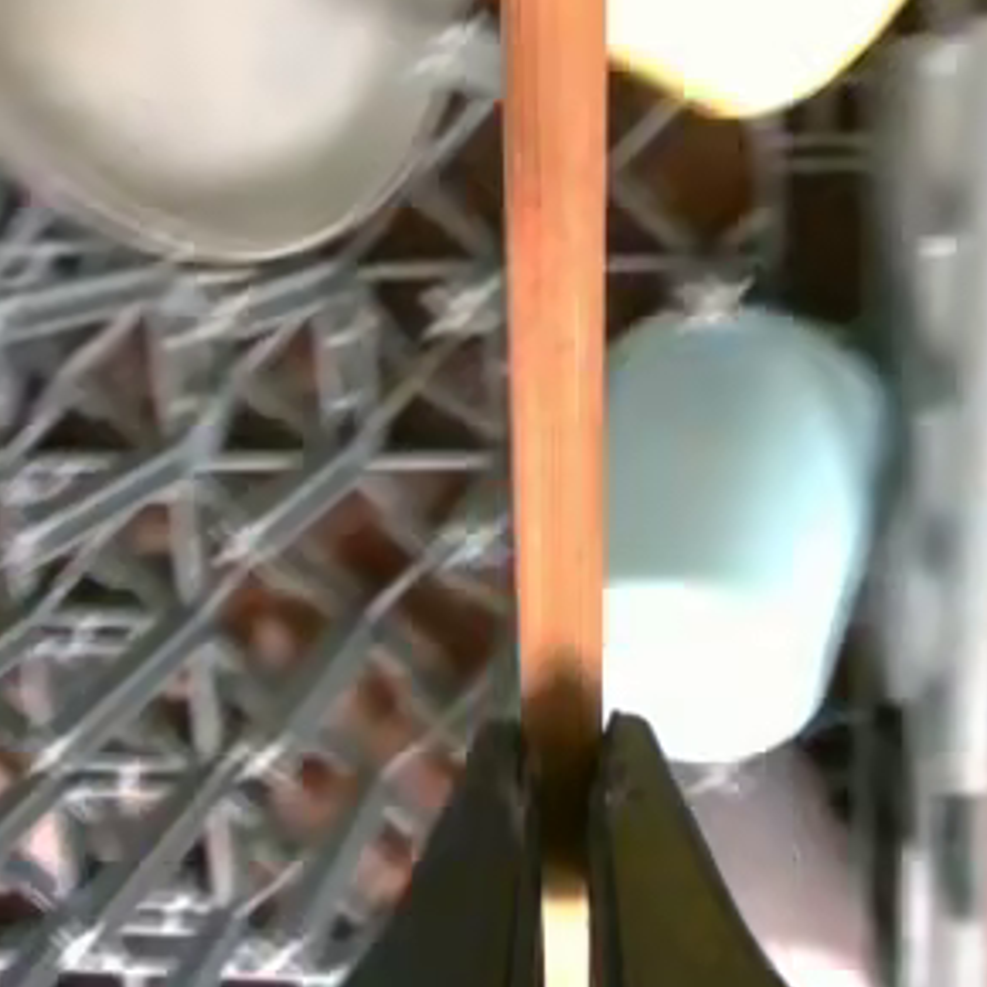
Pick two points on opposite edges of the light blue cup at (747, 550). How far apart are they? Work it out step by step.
Real size ≈ 10.2 cm
Endpoints: (747, 304), (747, 760)
Apparent size = 760 − 304 = 456 px
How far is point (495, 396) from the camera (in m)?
0.32
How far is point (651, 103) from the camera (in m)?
0.30
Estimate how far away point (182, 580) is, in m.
0.34
